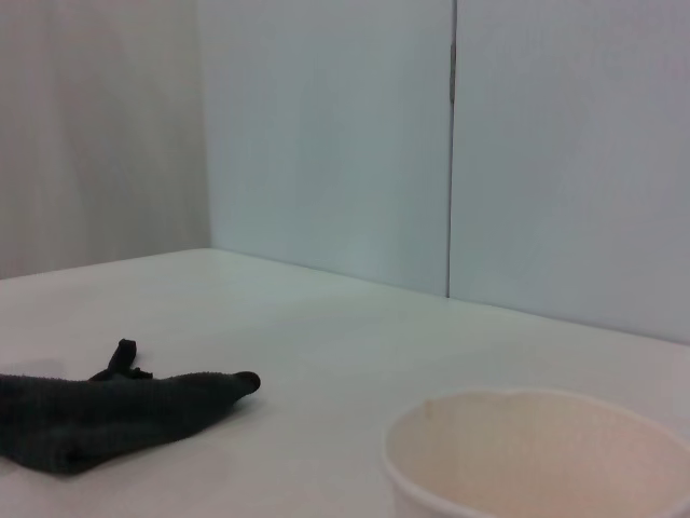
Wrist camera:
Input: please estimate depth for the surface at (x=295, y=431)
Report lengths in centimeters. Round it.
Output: approximately 36 centimeters
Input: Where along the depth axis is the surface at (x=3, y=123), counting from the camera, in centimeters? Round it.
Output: approximately 104 centimeters
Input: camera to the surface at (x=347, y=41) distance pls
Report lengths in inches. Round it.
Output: approximately 25 inches
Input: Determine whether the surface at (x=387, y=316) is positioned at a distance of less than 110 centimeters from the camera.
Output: yes
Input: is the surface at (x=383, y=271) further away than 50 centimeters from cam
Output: yes
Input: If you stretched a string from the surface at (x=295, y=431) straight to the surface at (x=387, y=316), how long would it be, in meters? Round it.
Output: approximately 0.21 meters
